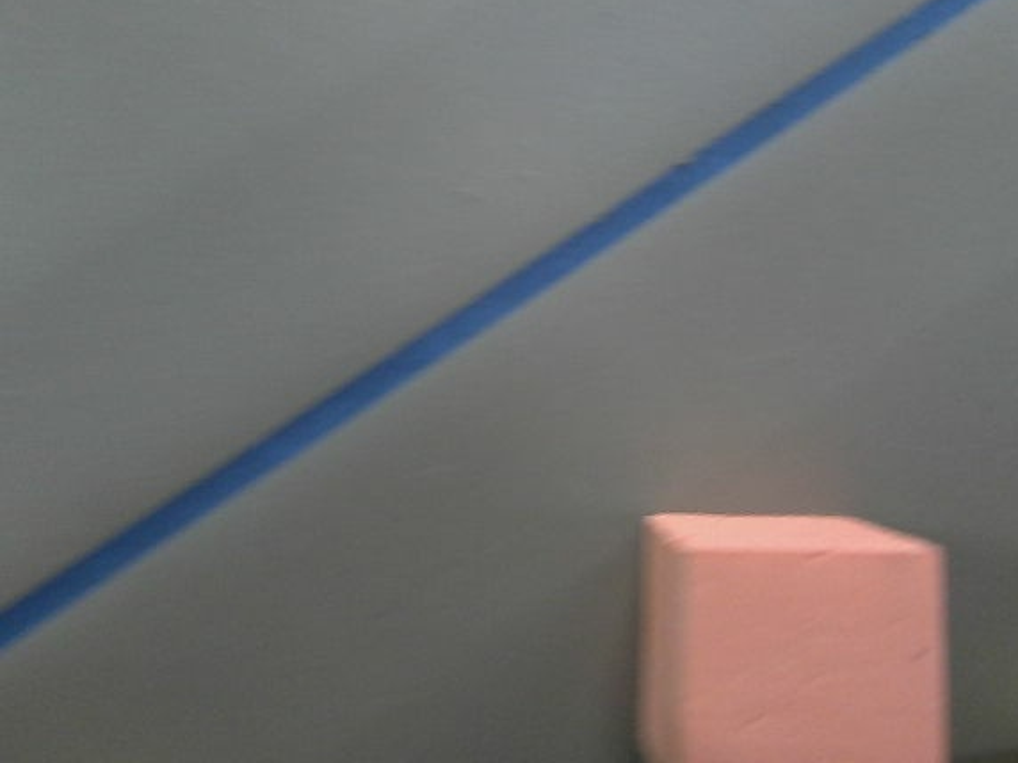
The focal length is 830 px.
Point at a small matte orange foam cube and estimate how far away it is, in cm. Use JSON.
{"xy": [792, 630], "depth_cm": 19.0}
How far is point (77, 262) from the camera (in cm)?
24.4
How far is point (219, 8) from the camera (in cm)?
25.4
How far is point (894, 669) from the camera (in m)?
0.189
